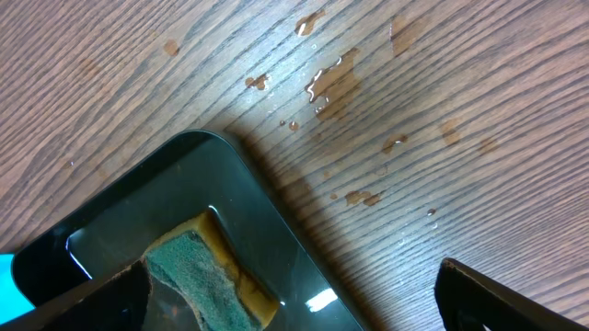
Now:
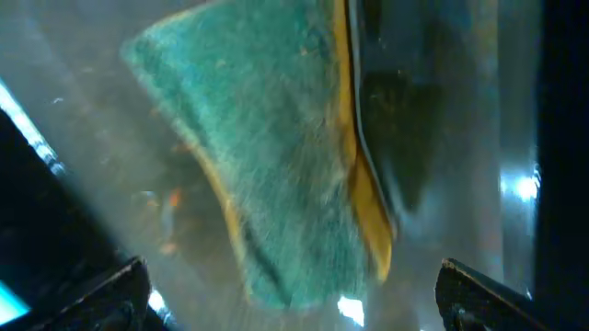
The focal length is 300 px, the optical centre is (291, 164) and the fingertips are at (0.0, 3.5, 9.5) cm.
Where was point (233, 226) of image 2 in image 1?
[195, 318]
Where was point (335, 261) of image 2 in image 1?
[240, 324]
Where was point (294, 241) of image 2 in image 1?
[219, 320]
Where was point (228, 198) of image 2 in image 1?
[191, 305]
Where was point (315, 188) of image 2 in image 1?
[218, 293]
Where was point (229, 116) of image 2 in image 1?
[177, 275]
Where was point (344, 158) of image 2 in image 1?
[230, 277]
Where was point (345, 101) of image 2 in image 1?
[221, 256]
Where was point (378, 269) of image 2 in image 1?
[262, 324]
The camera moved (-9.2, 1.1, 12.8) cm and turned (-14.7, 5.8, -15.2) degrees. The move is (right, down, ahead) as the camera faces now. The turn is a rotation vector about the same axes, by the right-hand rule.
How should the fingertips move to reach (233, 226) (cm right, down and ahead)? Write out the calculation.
Match in image 1: (195, 318)
Lens distortion: small
Without the rotation = (195, 318) rotated by (14.7, -5.8, 15.2) degrees = (144, 203)
Shift in x = 144 - 233 = -89 px
Pixels from centre = 144 - 291 = -147 px
Depth = (focal length * move right - pixels from centre * move ahead) / shift = (300 * (-9.2) - (-147) * 12.8) / (-89) = (-2760 - (-1881.6)) / (-89) = -878.4 / (-89) = 9.9 cm
Right of the camera = (x - centre x) * depth / focal length = (233 - 291) * 9.9 / 300 = -1.9 cm
Down from the camera = (y - centre y) * depth / focal length = (226 - 164) * 9.9 / 300 = 2.0 cm
From the fingertips = (right, down, depth) - fingertips = (-1.9, 2.0, 9.9) - (0.0, 3.5, 9.5) = (-1.9, -1.5, 0.4) cm
Is that point where the fingertips would close? maybe
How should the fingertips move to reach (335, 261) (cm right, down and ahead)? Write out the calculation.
Match in image 1: (240, 324)
Lens distortion: small
Without the rotation = (240, 324) rotated by (14.7, -5.8, 15.2) degrees = (186, 218)
Shift in x = 186 - 335 = -149 px
Pixels from centre = 186 - 291 = -105 px
Depth = (focal length * move right - pixels from centre * move ahead) / shift = (300 * (-9.2) - (-105) * 12.8) / (-149) = (-2760 - (-1344)) / (-149) = -1416 / (-149) = 9.5 cm
Right of the camera = (x - centre x) * depth / focal length = (335 - 291) * 9.5 / 300 = 1.4 cm
Down from the camera = (y - centre y) * depth / focal length = (261 - 164) * 9.5 / 300 = 3.1 cm
From the fingertips = (right, down, depth) - fingertips = (1.4, 3.1, 9.5) - (0.0, 3.5, 9.5) = (1.4, -0.4, 0.0) cm
Is that point where the fingertips would close? yes
